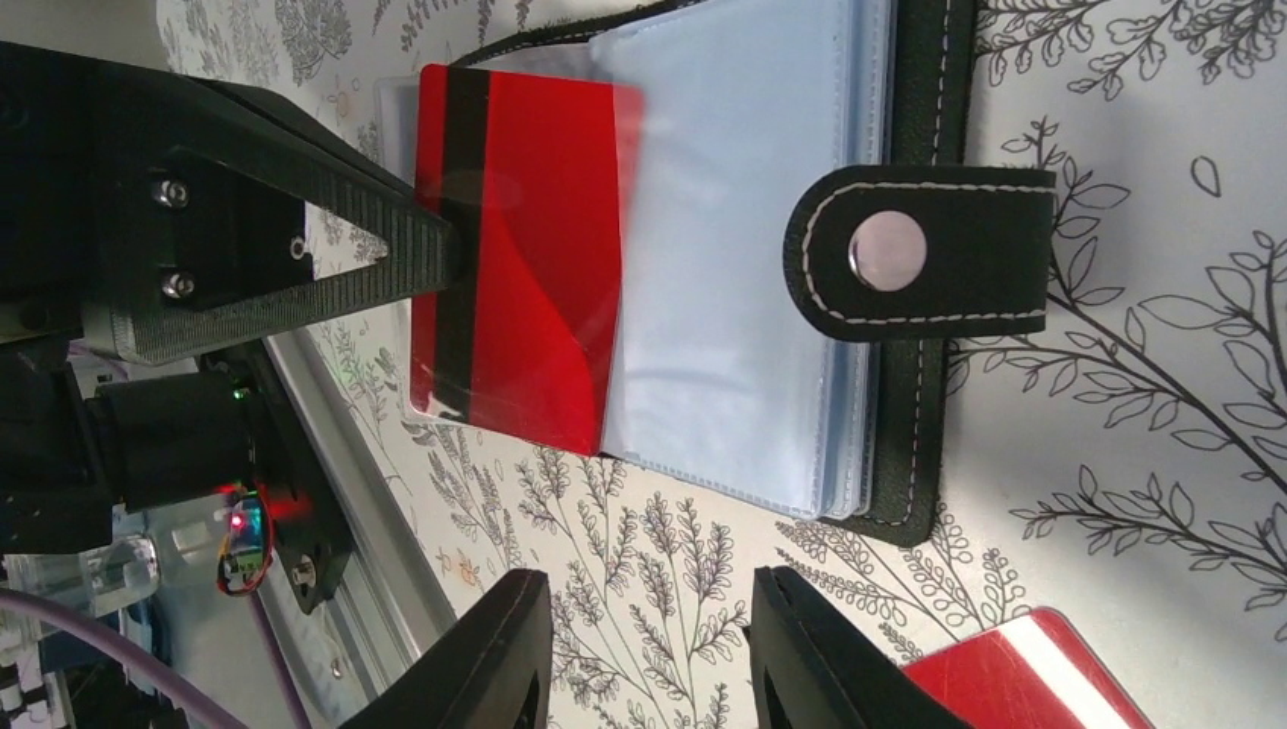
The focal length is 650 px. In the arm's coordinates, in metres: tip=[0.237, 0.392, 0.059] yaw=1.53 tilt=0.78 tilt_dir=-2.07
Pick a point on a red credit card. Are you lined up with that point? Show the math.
Red credit card: pixel (525, 290)
Where the gripper would land, going straight down: (798, 528)
Error right in the picture ~ -0.064 m
Error up in the picture ~ 0.045 m
Picture right, in the arm's axes = (cos(yaw), sin(yaw)) = (cos(1.53), sin(1.53)) = (0.041, 0.999)
Picture up, in the arm's axes = (-sin(yaw), cos(yaw)) = (-0.999, 0.041)
Move = error right * picture right + error up * picture up = -0.064 * (0.041, 0.999) + 0.045 * (-0.999, 0.041) = (-0.048, -0.062) m
New position = tip + move = (0.237, 0.392) + (-0.048, -0.062) = (0.189, 0.330) m
Distance to move = sqrt((-0.048)**2 + (-0.062)**2) = 0.078 m
Lined up (within 0.02 m)? 0.078 >= 0.02, so no
